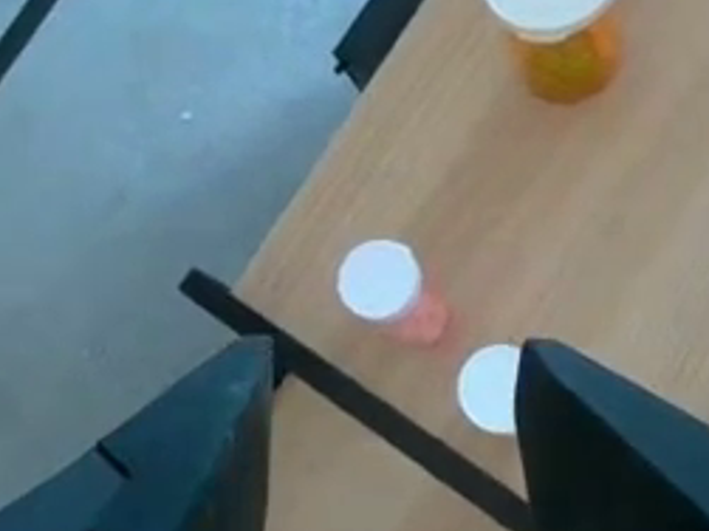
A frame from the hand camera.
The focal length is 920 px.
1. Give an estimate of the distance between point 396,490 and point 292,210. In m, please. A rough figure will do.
I get 0.18 m.
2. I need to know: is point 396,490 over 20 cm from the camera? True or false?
true
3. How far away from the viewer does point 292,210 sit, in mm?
Point 292,210 sits about 371 mm away.
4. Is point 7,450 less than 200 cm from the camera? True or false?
true
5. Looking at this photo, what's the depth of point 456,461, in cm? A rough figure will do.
Somewhere near 30 cm.
